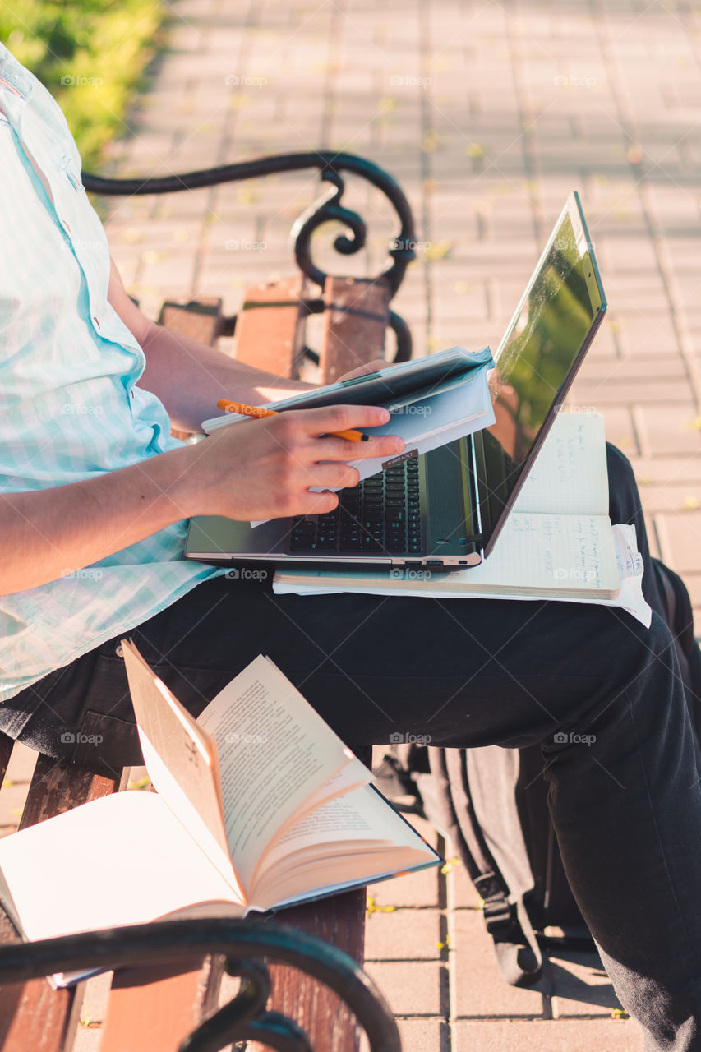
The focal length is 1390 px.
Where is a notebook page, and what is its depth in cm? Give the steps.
Pixel: (551, 553)
Opposite edges: (449, 574), (614, 547)
Apparent size = sqrt((614 - 449)^2 + (574 - 547)^2) = 167 px
Physical size ≈ 14.1 cm
Distance from the camera = focal length * physical size / apparent size = 1390 * 14.1 / 167 = 117.4 cm
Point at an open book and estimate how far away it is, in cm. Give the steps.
Pixel: (527, 540)
Opposite edges: (277, 590), (606, 502)
Apparent size = sqrt((606 - 277)^2 + (590 - 502)^2) = 341 px
Physical size ≈ 29.2 cm
Distance from the camera = focal length * physical size / apparent size = 1390 * 29.2 / 341 = 119.0 cm
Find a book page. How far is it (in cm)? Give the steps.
Pixel: (179, 759)
Opposite edges: (126, 639), (229, 879)
Apparent size = sqrt((229 - 126)^2 + (879 - 639)^2) = 261 px
Physical size ≈ 19.2 cm
Distance from the camera = focal length * physical size / apparent size = 1390 * 19.2 / 261 = 102.3 cm
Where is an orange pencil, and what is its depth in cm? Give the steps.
Pixel: (274, 413)
Opposite edges: (217, 402), (368, 440)
Apparent size = sqrt((368 - 217)^2 + (440 - 402)^2) = 156 px
Physical size ≈ 12.7 cm
Distance from the camera = focal length * physical size / apparent size = 1390 * 12.7 / 156 = 113.2 cm
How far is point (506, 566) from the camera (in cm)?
117.8
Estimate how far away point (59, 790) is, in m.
1.170
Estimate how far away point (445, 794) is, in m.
1.415
